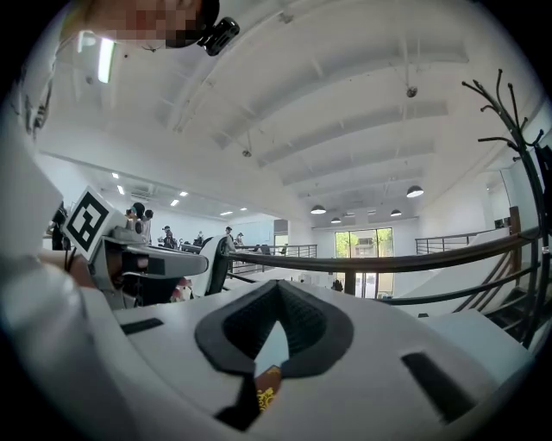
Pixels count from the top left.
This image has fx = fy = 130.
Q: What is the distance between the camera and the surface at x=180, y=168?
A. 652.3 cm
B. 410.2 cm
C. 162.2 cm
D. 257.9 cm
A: D. 257.9 cm
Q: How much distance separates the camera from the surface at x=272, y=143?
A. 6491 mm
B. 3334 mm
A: B. 3334 mm
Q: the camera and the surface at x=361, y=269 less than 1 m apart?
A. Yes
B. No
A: A. Yes
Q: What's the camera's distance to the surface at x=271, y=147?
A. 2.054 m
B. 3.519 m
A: B. 3.519 m
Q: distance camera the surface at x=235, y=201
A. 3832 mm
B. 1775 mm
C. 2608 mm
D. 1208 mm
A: A. 3832 mm
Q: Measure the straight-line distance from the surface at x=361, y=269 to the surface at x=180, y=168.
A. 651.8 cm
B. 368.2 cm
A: B. 368.2 cm
